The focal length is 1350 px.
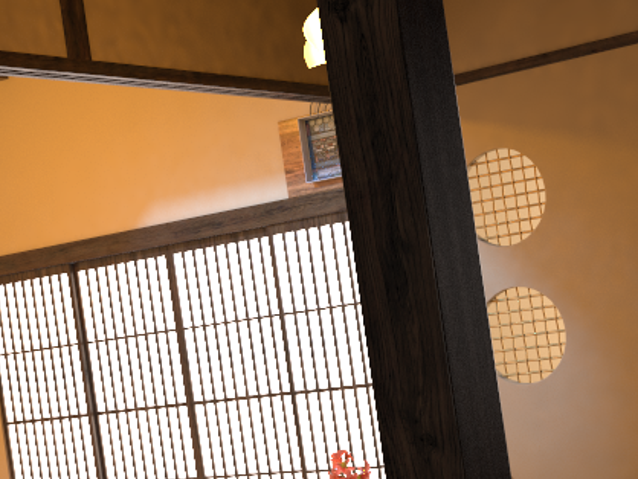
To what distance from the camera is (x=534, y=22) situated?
18.5 feet

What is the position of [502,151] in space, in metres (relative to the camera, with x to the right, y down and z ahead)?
(0.98, -0.46, 7.15)

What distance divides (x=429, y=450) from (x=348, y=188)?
1.02ft

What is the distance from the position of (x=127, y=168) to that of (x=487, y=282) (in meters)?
2.12

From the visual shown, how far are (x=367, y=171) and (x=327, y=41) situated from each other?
157 millimetres

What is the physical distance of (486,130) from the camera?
5796 mm

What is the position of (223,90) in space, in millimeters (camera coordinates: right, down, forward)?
(-358, -563, 5191)

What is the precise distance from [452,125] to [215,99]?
5.12 metres

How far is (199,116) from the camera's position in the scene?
668 cm

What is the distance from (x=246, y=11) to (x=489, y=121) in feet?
3.85

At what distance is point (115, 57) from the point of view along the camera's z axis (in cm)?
466

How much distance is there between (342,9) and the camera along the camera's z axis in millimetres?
1547

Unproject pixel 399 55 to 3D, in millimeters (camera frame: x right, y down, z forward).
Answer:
(90, -204, 1508)

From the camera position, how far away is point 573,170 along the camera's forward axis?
557 centimetres

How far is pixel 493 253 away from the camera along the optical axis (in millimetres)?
5795

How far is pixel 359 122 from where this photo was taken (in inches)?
60.7

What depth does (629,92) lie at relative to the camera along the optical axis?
542 cm
